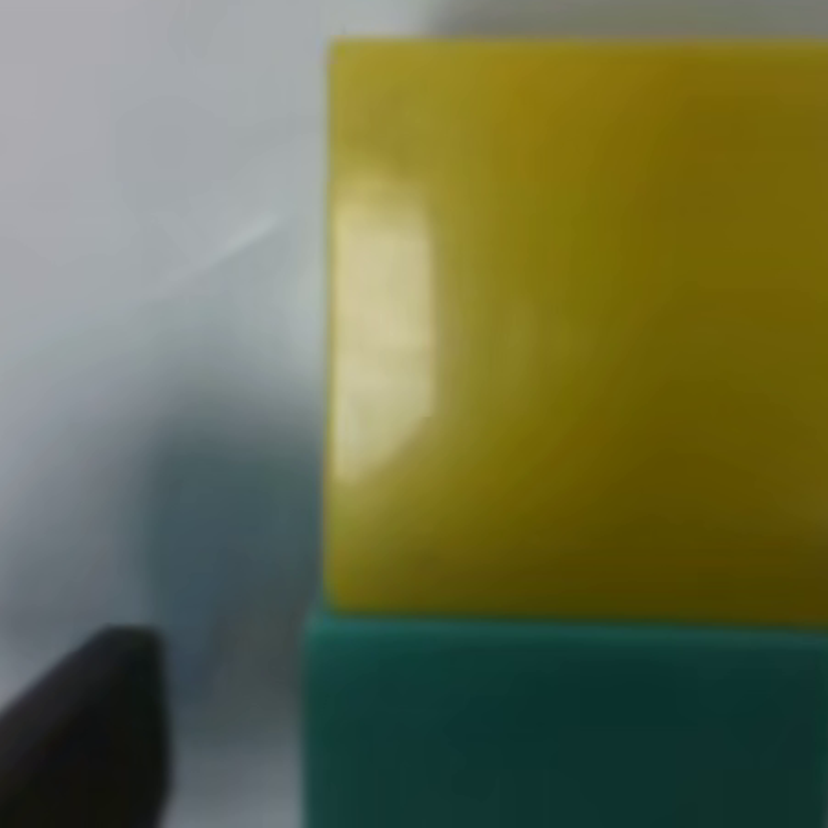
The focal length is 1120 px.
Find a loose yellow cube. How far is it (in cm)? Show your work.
Position in the image: (628, 333)
Edge pixels: (635, 617), (642, 42)
Size in the image = sqrt((642 - 635)^2 + (617 - 42)^2) = 575 px
Physical size ≈ 4.7 cm
Distance from the camera = focal length * physical size / size in the image = 1120 * 4.7 / 575 = 9.2 cm
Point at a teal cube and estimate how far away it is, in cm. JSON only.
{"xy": [573, 718], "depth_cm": 9.7}
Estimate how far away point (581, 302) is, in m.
0.091
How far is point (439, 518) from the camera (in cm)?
9.5
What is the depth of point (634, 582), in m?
0.096
